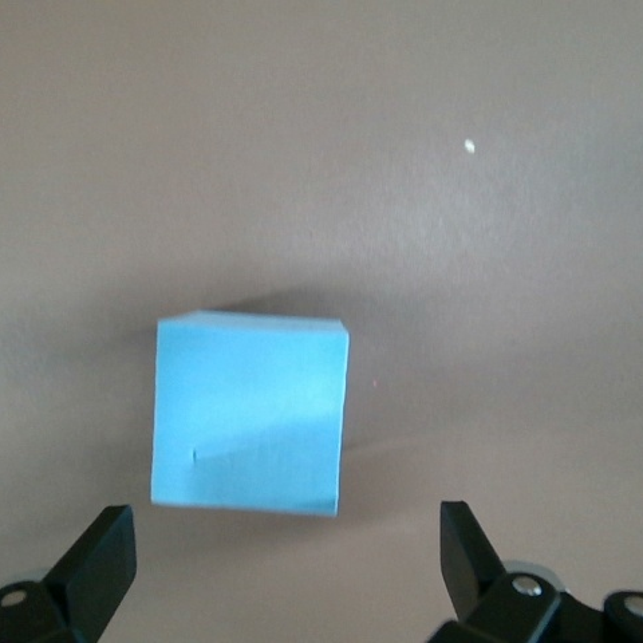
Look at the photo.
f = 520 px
> left or right for the light blue block
Left.
> The light blue block is how far from the camera?
0.171 m.
> From the gripper's perspective, how far above or below its aim is the light blue block?
Up by 0.038 m.
